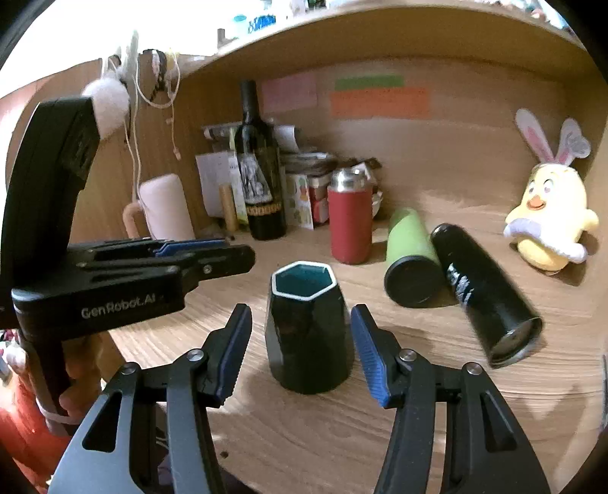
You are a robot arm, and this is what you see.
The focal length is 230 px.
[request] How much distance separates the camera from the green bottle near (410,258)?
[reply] approx. 21.3 cm
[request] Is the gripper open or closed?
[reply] The gripper is open.
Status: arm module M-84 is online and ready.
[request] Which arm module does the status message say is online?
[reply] M-84
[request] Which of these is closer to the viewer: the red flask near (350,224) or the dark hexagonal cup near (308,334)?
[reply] the dark hexagonal cup
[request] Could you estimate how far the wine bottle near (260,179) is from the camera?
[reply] approx. 37.9 cm
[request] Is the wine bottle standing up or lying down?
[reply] The wine bottle is standing upright.
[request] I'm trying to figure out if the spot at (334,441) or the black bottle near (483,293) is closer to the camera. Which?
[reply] the spot at (334,441)
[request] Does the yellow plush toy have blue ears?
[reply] No, its ears are pink and white.
